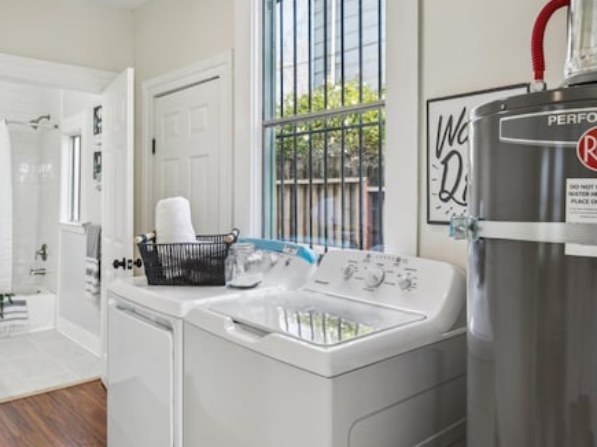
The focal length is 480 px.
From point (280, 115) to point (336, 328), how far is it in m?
1.44

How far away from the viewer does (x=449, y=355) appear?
139cm

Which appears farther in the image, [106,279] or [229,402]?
[106,279]

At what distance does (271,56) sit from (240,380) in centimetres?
174

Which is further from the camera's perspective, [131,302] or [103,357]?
[103,357]

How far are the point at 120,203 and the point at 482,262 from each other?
252cm

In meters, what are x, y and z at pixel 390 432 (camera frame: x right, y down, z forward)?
(0.22, 0.51, 1.19)

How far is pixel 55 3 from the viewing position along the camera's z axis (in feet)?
10.3

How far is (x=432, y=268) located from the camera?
1481mm

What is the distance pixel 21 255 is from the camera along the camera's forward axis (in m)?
4.88

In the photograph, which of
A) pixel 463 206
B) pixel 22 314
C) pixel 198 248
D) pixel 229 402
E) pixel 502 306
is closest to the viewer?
pixel 502 306

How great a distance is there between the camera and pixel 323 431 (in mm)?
1054

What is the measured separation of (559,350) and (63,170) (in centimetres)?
470

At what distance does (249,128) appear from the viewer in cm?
245

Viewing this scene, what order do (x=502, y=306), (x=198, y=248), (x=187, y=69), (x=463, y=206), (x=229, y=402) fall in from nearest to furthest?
1. (x=502, y=306)
2. (x=229, y=402)
3. (x=463, y=206)
4. (x=198, y=248)
5. (x=187, y=69)

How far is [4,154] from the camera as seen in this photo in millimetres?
4586

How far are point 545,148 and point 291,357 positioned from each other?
2.27 ft

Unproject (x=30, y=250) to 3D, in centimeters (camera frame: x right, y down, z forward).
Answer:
(-277, 27, 494)

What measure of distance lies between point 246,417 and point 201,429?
0.27m

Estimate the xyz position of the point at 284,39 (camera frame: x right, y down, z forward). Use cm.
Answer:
(-7, -94, 242)

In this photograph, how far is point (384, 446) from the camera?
1.18 metres

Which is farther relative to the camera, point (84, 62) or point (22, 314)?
point (22, 314)

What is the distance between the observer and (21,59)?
299cm
